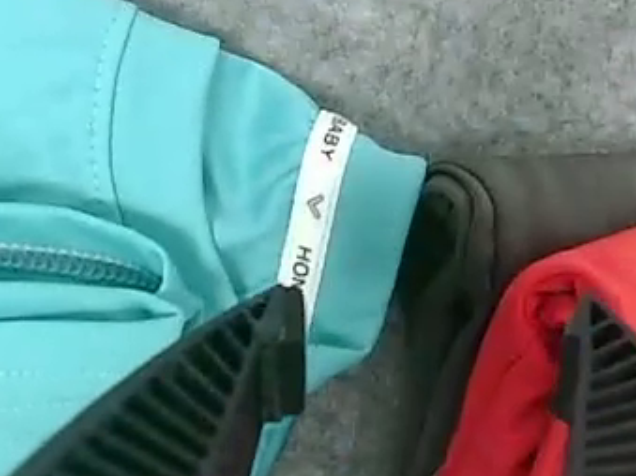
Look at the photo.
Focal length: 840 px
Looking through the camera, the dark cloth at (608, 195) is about 20.6 centimeters away.
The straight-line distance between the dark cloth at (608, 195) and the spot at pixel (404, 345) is 6.4 centimeters.
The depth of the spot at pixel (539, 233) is 18.8 centimeters.
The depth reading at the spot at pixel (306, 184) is 18.7 centimeters.
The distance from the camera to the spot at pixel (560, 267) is 15.9 centimeters.
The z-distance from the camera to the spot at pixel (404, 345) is 21.9 centimeters.
